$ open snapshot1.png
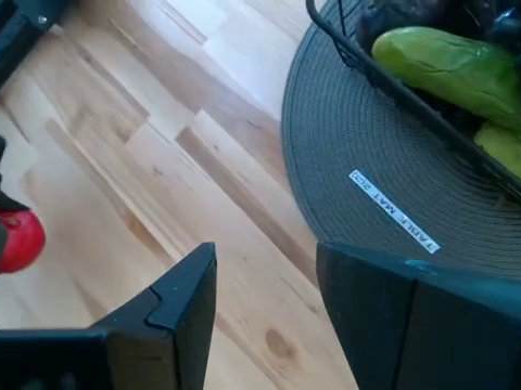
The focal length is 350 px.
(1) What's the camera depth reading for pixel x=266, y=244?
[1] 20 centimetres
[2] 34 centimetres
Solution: 2
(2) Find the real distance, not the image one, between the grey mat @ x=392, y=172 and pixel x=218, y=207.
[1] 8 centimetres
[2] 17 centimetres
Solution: 2
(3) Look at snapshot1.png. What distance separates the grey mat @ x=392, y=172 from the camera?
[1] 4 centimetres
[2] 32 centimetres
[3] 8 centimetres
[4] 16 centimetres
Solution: 2
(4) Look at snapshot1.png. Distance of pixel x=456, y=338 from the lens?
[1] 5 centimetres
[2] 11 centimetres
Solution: 1
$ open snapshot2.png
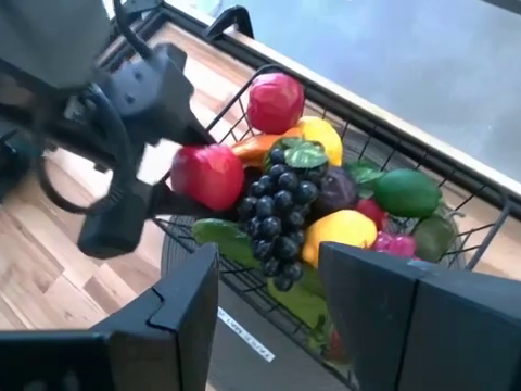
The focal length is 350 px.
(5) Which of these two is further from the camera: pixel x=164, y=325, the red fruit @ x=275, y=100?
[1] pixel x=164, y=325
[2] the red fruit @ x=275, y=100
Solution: 2
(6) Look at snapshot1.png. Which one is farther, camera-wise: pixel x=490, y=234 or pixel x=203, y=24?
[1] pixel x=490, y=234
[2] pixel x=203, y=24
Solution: 2
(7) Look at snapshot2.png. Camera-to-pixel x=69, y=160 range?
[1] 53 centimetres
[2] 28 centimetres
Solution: 1
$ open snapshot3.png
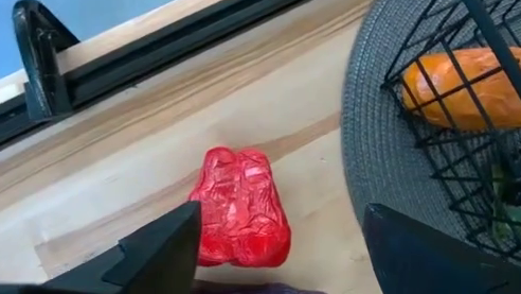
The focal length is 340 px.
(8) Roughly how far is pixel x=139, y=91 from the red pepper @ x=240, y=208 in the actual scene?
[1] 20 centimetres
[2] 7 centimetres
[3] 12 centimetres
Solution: 3
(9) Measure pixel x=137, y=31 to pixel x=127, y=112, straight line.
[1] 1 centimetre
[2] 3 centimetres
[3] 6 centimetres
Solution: 3
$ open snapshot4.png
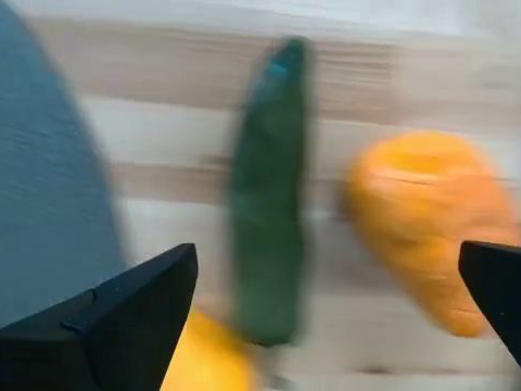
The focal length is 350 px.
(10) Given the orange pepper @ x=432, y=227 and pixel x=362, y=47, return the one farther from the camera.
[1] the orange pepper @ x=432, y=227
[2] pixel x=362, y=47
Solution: 2
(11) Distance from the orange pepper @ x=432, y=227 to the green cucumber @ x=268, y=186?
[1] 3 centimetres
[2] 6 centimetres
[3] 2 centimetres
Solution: 2
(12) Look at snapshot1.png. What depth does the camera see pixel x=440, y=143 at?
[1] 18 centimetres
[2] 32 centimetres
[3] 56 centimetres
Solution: 2
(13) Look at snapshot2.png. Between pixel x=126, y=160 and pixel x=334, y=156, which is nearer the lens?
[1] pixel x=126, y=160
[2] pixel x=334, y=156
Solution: 1
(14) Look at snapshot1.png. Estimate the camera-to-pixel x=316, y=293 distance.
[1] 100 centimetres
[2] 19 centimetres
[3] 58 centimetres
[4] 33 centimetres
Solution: 4
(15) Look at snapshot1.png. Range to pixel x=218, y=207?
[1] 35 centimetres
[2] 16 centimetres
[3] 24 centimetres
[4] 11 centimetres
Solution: 1
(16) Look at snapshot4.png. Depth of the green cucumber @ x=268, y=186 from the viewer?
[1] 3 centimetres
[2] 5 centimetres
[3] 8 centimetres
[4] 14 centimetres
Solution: 4
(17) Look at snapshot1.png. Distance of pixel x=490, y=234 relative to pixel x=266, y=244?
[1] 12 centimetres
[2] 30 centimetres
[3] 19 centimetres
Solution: 3
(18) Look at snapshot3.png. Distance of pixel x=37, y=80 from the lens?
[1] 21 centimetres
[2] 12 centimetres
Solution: 1
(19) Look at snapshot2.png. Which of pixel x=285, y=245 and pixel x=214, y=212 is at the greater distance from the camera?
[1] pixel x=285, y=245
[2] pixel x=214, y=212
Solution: 2
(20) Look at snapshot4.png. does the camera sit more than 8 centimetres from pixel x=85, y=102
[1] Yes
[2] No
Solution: 1
